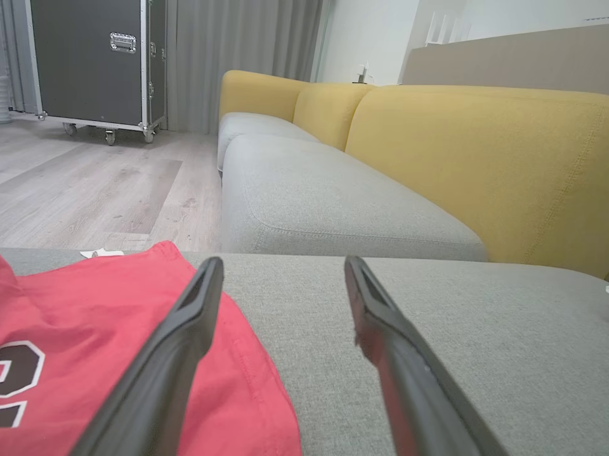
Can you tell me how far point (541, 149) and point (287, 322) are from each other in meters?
0.713

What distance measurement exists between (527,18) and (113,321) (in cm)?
185.3

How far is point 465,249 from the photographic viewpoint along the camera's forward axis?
0.710 meters

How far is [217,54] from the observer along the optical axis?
307.8 centimetres

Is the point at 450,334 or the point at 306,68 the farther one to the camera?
the point at 306,68

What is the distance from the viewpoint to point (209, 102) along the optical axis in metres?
3.222

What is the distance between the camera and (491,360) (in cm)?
26.0

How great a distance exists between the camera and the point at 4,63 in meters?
2.430

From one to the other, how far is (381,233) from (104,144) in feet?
7.704

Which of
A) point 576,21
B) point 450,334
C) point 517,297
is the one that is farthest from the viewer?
point 576,21

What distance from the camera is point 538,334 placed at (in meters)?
0.312

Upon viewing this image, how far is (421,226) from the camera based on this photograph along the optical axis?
68.9 centimetres

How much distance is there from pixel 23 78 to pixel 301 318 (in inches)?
144.12

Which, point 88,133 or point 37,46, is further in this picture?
point 88,133

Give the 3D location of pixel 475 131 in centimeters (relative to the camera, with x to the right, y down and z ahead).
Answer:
(45.1, -25.5, 85.6)

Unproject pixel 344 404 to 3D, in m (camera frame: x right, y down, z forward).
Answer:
(0.025, 0.113, 0.194)

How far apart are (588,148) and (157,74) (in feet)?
8.918

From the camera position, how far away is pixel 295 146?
124.5 cm

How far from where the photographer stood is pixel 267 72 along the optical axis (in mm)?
3256

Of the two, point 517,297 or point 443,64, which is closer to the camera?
point 517,297

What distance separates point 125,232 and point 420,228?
0.999 meters

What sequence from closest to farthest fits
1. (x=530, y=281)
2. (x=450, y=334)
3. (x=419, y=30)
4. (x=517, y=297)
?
(x=450, y=334)
(x=517, y=297)
(x=530, y=281)
(x=419, y=30)

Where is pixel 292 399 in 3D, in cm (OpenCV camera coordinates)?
(-0.7, 10.9, 18.9)
